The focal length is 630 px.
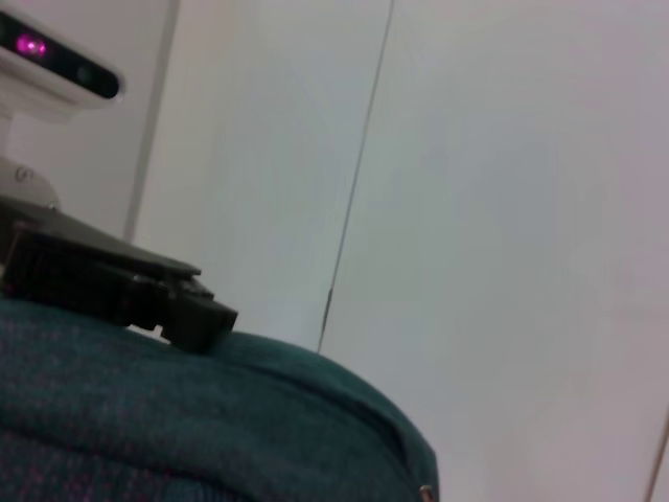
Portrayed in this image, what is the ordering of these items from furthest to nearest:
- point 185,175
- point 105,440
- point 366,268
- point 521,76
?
point 185,175 → point 366,268 → point 521,76 → point 105,440

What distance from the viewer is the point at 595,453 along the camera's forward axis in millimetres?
426

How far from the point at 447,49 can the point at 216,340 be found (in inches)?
18.08

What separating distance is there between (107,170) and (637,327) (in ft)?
4.002

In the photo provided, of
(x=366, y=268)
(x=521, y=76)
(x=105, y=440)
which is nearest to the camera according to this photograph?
(x=105, y=440)

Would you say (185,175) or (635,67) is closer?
(635,67)

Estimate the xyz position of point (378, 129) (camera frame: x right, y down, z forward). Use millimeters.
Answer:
(39, -131, 666)

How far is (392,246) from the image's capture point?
62.6 cm

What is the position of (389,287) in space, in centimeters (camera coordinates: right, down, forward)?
(4.7, 3.3, 62.3)

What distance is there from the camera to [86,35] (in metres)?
1.311

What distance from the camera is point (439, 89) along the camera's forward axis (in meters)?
0.597

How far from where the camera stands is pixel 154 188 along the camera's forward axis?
4.320ft

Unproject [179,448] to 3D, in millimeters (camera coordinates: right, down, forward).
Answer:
(-39, 47, 155)

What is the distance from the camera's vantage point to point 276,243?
814mm

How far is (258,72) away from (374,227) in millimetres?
364

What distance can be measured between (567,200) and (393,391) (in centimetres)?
24.4

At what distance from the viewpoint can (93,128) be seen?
53.45 inches

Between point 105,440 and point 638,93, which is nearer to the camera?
point 105,440

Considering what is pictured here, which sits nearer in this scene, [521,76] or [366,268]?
[521,76]

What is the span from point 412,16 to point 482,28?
104mm

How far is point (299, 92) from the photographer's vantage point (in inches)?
31.54

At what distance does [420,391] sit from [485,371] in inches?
3.12

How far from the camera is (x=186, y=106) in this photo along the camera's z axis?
1.220 meters
